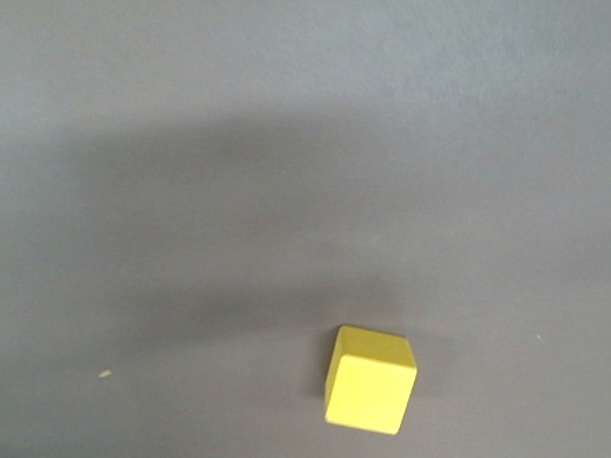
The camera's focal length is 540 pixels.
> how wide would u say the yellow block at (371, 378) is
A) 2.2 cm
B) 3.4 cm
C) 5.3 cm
C
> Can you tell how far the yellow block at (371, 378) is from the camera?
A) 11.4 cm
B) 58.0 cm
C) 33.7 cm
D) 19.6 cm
C
